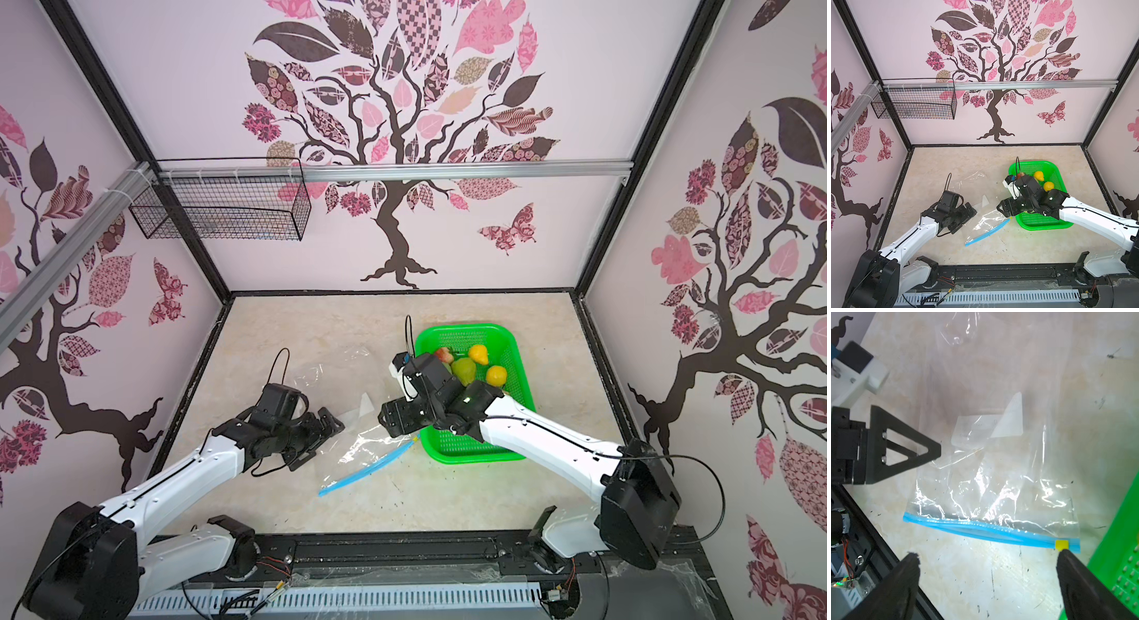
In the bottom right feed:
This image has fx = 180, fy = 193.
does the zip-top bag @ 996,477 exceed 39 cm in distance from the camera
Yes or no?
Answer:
no
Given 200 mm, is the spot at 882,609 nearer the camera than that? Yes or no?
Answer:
yes
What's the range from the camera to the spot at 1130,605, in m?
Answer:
0.191 m
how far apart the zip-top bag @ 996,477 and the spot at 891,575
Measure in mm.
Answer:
199 mm
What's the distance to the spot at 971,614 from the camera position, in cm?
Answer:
26.0 cm
